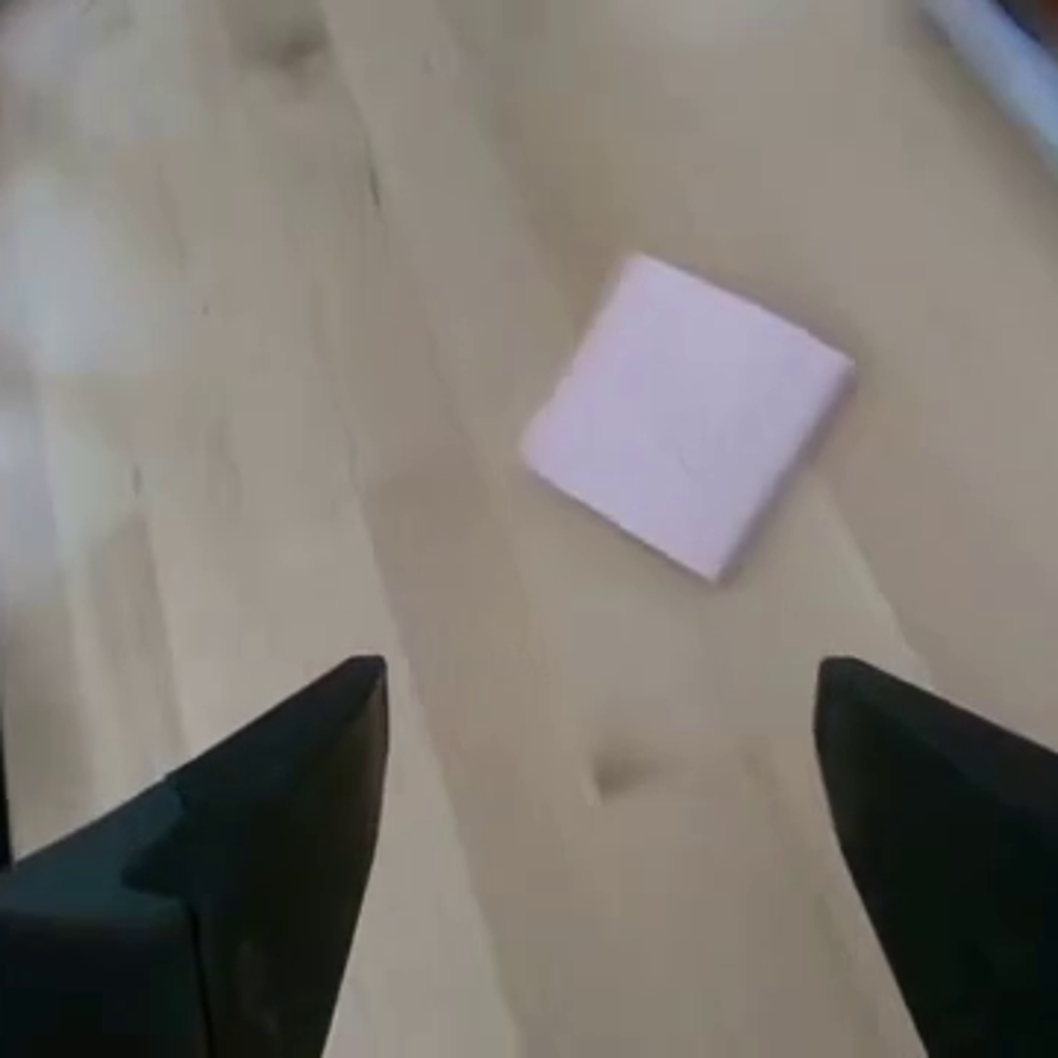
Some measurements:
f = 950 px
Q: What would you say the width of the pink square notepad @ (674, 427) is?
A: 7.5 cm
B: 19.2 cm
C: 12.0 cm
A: A: 7.5 cm
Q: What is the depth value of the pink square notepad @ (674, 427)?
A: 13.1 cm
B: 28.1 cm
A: B: 28.1 cm
